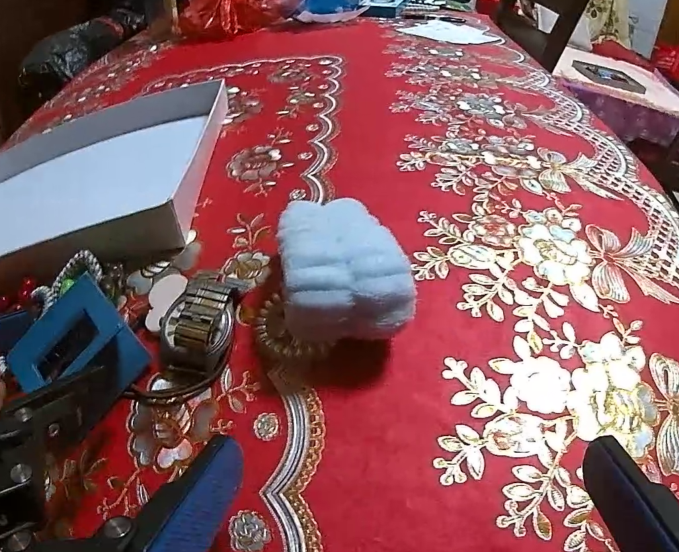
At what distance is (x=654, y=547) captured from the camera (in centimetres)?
5.0

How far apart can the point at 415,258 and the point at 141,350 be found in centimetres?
14.9

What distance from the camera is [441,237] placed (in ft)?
0.756

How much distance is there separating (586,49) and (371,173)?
105.00 inches

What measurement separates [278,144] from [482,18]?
2.410 ft

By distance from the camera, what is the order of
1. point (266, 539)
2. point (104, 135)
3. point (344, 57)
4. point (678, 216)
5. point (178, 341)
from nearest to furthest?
1. point (266, 539)
2. point (178, 341)
3. point (678, 216)
4. point (104, 135)
5. point (344, 57)

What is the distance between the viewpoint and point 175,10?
701 mm

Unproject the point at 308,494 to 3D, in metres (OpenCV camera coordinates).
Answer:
(-0.014, 0.081, 0.139)

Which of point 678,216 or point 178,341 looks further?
point 678,216

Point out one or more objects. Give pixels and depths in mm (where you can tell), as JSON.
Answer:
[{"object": "pale blue fluffy scrunchie", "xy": [344, 275], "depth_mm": 154}, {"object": "metal-band watch", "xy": [201, 318]}, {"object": "red floral table", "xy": [469, 384], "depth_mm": 166}]

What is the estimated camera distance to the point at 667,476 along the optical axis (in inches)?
4.78

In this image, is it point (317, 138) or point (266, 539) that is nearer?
point (266, 539)

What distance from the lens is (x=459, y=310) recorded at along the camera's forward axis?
19.4cm

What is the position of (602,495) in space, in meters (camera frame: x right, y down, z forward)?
(0.069, 0.058, 0.081)

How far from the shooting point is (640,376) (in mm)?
158

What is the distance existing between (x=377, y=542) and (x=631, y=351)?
15.8 cm

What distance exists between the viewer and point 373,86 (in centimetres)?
40.3

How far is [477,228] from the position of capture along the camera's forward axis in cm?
23.6
